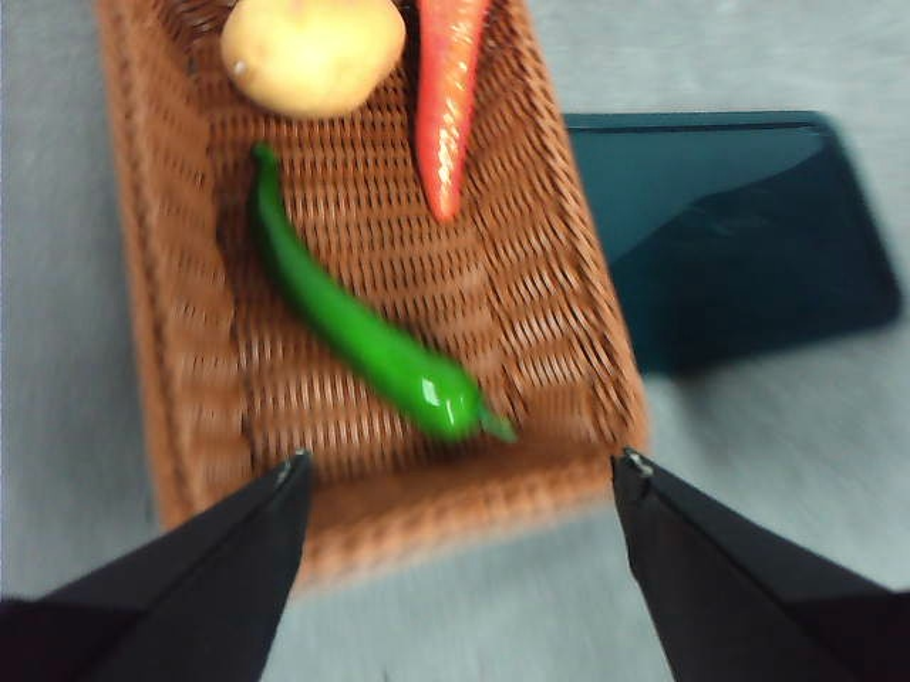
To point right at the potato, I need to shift 3 inches left and 3 inches up.
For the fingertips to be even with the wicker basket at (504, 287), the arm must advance 8 inches.
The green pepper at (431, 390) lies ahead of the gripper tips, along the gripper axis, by 5 inches.
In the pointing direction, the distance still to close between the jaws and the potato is 7 inches.
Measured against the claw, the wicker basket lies right.
